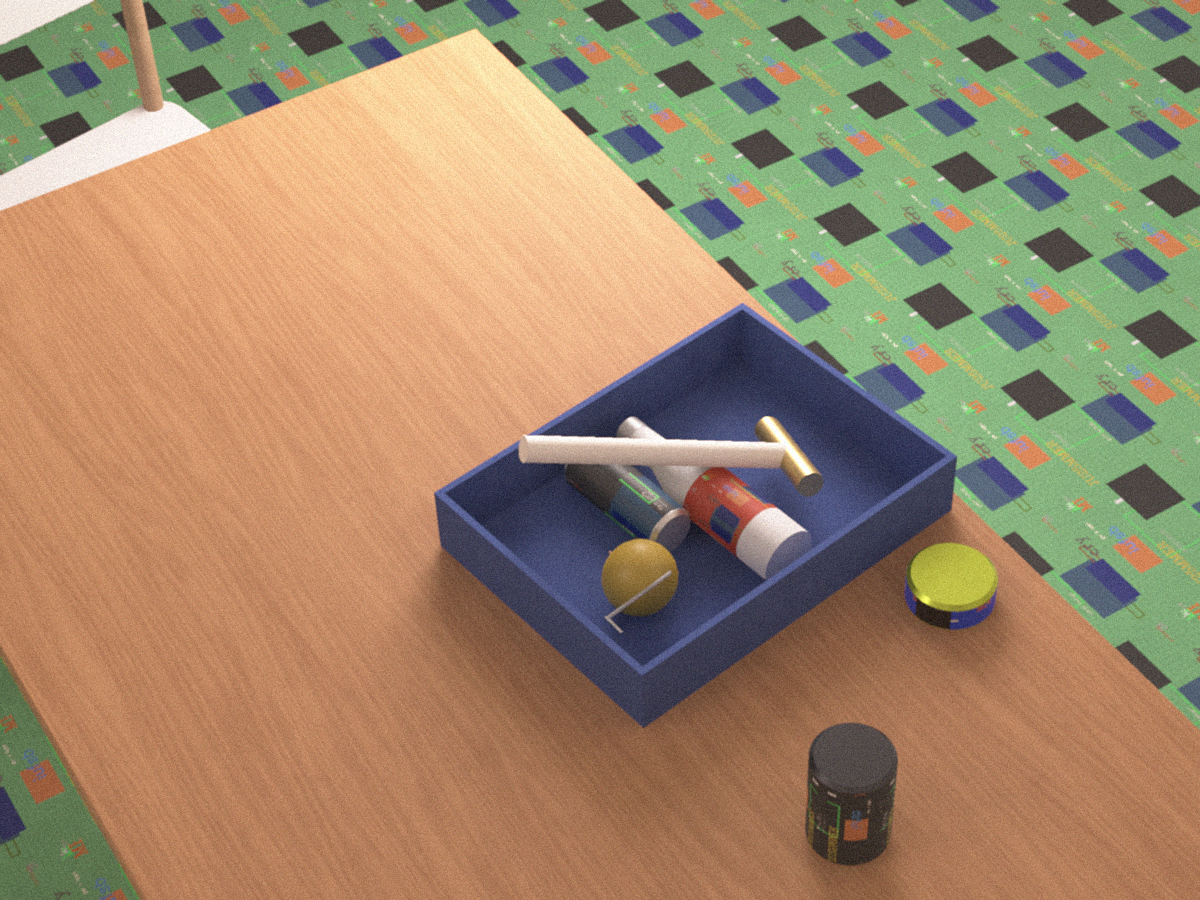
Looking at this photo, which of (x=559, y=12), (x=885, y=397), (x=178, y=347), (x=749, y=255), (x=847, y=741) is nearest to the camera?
(x=847, y=741)

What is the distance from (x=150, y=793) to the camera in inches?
80.20

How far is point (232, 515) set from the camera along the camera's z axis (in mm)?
2273

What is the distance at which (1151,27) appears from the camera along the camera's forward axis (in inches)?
157.57

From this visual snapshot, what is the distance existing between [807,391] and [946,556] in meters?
0.263

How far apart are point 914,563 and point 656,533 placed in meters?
0.244

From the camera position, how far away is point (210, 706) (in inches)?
82.84

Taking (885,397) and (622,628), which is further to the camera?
(885,397)

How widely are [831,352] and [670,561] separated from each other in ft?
4.504

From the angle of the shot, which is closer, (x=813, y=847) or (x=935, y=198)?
(x=813, y=847)

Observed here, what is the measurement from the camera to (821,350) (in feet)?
11.327

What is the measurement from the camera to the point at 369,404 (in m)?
2.378

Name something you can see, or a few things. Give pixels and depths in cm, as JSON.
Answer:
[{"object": "can", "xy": [951, 586], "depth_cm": 212.8}, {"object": "bottle", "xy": [729, 510], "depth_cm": 216.7}]

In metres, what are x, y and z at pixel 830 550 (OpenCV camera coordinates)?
(0.213, 0.093, 2.123)

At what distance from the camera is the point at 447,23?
408.6 cm

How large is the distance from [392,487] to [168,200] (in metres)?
0.546

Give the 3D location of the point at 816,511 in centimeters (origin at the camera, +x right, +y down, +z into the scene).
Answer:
(21.2, 6.0, 224.5)

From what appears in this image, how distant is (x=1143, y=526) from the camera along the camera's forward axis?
10.429 feet
